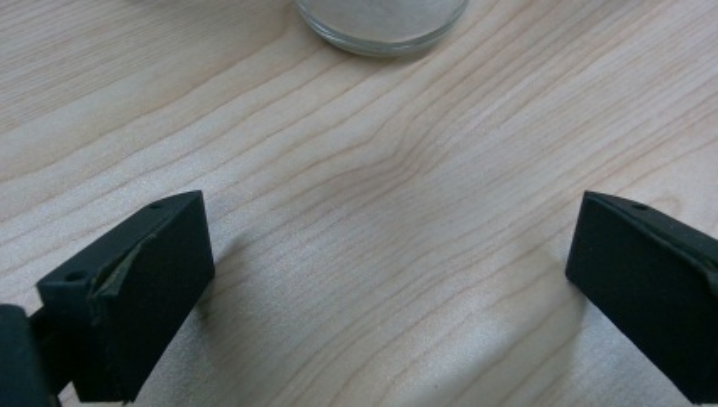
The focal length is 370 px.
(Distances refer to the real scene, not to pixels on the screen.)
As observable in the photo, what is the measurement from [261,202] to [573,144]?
0.097 metres

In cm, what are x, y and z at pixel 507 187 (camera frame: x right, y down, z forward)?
(4.4, -0.5, 10.9)

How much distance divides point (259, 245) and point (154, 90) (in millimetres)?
66

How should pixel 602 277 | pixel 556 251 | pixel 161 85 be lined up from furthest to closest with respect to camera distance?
pixel 161 85, pixel 556 251, pixel 602 277

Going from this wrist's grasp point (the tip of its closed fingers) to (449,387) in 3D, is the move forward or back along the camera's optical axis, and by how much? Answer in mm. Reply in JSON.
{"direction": "back", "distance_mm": 24}

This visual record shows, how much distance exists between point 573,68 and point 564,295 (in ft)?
0.264

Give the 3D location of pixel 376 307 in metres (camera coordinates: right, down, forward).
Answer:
(0.004, 0.027, 0.095)

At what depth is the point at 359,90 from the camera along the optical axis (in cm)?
12.2

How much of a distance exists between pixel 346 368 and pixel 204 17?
0.425 ft

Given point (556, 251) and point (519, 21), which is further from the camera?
point (519, 21)

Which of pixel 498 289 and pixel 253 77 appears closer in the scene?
pixel 498 289

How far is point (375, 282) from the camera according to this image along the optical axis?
9.7cm

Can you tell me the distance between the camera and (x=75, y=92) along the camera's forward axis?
0.120 m

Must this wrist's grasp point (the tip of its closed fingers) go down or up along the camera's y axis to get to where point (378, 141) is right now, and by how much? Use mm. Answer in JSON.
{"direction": "up", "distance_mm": 21}

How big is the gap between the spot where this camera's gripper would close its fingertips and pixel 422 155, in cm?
1.9

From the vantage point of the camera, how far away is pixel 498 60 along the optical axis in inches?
5.04

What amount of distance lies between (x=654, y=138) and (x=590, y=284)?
6.7 cm

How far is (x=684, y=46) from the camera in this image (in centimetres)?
13.3

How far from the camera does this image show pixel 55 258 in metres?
0.098

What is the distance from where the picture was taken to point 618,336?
0.307 ft

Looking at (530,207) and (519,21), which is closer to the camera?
(530,207)

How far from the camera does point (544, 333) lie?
0.305 feet

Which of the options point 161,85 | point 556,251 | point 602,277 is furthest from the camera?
point 161,85

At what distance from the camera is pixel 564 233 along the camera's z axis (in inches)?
4.08

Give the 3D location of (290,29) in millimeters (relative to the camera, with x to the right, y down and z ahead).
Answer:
(-25, -63, 132)

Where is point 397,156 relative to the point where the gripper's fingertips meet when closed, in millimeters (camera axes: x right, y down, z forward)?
(2, -16, 0)
